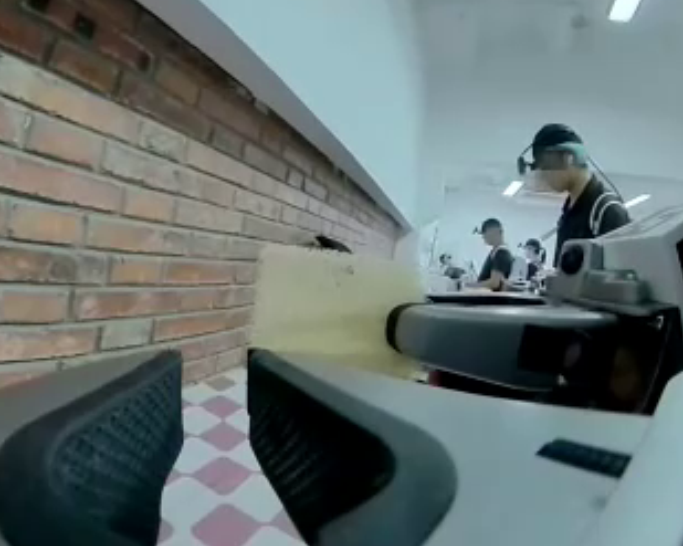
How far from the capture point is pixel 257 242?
35.53 inches

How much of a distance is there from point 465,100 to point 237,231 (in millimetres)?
3136

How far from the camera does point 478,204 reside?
3.98 metres

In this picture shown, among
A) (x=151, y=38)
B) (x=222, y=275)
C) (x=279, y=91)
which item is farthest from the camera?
(x=222, y=275)

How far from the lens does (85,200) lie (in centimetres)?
38.2

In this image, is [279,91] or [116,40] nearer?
[116,40]

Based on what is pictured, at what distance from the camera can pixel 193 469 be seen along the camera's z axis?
49.8 centimetres

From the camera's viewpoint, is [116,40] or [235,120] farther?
[235,120]

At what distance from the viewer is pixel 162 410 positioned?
0.10 metres

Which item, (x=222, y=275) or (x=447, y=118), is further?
(x=447, y=118)

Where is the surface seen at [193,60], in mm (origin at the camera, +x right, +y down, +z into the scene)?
(-267, -411, 515)

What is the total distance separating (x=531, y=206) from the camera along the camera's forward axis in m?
3.92

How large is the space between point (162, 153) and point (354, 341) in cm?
52.2

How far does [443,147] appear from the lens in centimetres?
322.2

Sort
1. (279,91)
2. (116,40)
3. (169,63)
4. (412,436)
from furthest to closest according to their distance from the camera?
(279,91), (169,63), (116,40), (412,436)

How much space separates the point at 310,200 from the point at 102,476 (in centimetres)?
116.8

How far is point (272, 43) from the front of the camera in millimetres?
523

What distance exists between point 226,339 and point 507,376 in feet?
2.66

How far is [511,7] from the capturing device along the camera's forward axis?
7.186ft

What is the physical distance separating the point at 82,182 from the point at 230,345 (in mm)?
616

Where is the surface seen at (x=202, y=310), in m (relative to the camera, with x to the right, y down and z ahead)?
(-0.309, 0.096, 0.731)

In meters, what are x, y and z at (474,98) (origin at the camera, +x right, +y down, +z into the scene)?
(1.380, -1.592, 3.067)

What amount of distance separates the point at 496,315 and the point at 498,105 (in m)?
3.59
